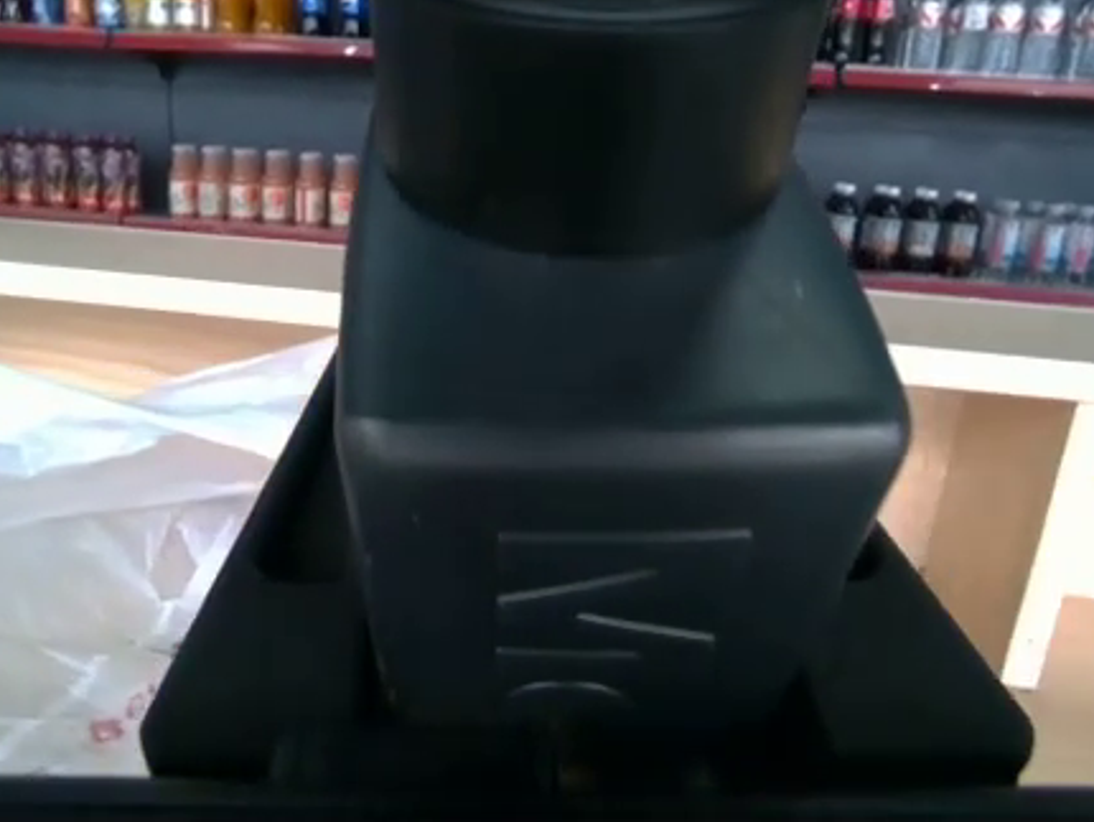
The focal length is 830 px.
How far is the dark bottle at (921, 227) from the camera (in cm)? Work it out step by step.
True span ≈ 16.1 cm
Opposite edges: (917, 270), (925, 186)
Span in pixels = √((925 − 917)² + (270 − 186)²) = 84 px
Depth = focal length × true span ÷ span in pixels = 830 × 16.1 ÷ 84 = 159.1 cm
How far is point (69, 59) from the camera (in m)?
1.754
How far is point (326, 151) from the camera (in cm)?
180.1
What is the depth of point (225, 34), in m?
1.599
